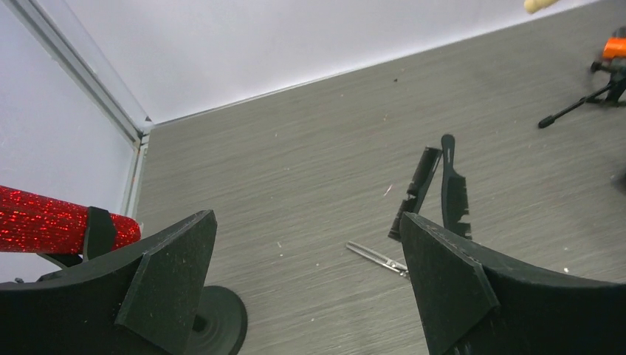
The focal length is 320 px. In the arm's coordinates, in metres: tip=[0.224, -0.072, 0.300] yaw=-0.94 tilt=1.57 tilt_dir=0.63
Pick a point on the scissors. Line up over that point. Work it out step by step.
Scissors: at (387, 262)
Where the gripper would land: (352, 352)
Error right in the image ≈ 0.056 m
Error up in the image ≈ 0.104 m
Image right, in the arm's axes = (cos(yaw), sin(yaw)) = (cos(-0.94), sin(-0.94)) = (0.590, -0.808)
Image up, in the arm's axes = (-sin(yaw), cos(yaw)) = (0.808, 0.590)
Move = error right · image right + error up · image up = 0.056 · (0.590, -0.808) + 0.104 · (0.808, 0.590) = (0.117, 0.016) m
Goal = tip + move = (0.224, -0.072) + (0.117, 0.016) = (0.341, -0.056) m
Distance to move = √(0.117² + 0.016²) = 0.118 m
Lined up before the move (within 0.02 m)? 0.118 ≥ 0.02, so no
